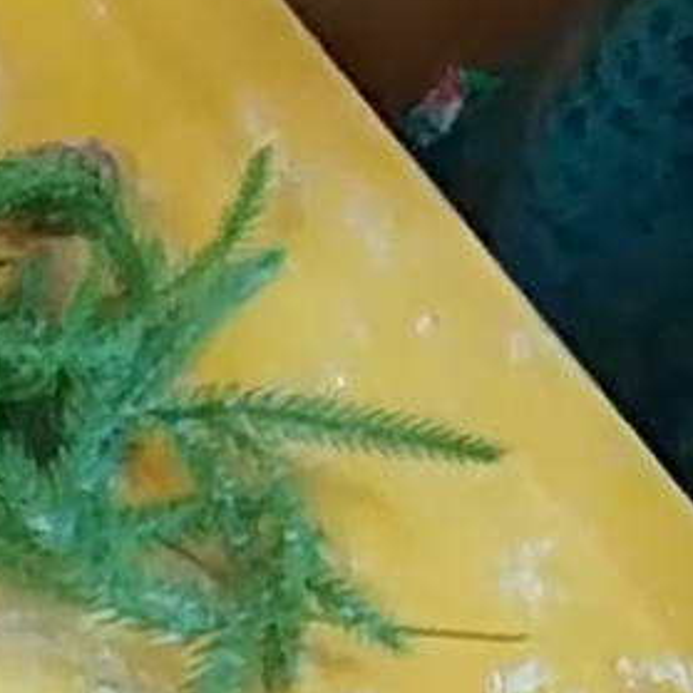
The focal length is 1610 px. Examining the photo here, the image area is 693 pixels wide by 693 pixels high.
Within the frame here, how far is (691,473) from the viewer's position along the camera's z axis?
0.641 m

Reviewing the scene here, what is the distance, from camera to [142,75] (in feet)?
1.483

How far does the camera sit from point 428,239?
1.396ft

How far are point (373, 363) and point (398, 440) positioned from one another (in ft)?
0.125

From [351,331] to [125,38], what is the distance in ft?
0.389

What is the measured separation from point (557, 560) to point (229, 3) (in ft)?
0.638

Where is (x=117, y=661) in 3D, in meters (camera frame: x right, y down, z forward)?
(-0.050, 0.069, 0.349)

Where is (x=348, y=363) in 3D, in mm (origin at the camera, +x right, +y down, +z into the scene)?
(0, 4, 401)

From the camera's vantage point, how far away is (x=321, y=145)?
1.448ft

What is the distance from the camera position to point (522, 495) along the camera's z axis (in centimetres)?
38.3

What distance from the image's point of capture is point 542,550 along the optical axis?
376mm

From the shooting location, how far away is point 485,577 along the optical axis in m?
0.373

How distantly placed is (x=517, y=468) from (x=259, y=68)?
14.3cm

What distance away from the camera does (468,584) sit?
37.3cm

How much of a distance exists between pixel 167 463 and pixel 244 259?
65 millimetres

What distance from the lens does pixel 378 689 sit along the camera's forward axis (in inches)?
13.89

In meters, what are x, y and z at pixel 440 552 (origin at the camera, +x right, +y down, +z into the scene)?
(0.022, 0.048, 0.376)
